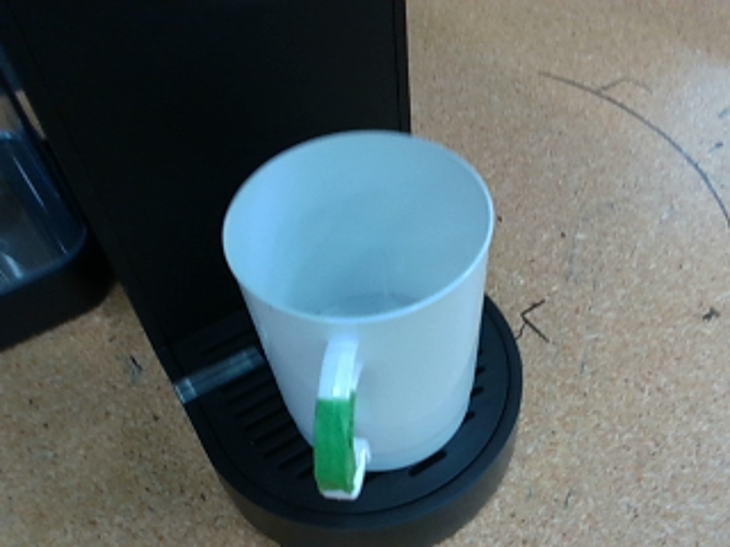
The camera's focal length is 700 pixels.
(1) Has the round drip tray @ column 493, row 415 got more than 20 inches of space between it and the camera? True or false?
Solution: false
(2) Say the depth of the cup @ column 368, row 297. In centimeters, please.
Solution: 25.6 centimeters
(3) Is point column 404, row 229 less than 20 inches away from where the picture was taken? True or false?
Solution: true
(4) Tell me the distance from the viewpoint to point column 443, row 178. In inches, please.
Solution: 8.2 inches
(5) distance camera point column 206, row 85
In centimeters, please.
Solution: 21.3 centimeters
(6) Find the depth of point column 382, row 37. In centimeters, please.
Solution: 22.8 centimeters
